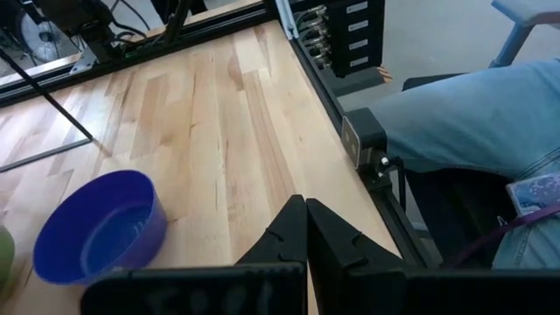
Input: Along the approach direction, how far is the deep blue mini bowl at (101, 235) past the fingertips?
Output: 6.5 in
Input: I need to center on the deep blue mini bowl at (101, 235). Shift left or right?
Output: left
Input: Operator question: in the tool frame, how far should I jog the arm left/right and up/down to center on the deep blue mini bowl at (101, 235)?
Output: 8.2 in to the left, 5.0 in down
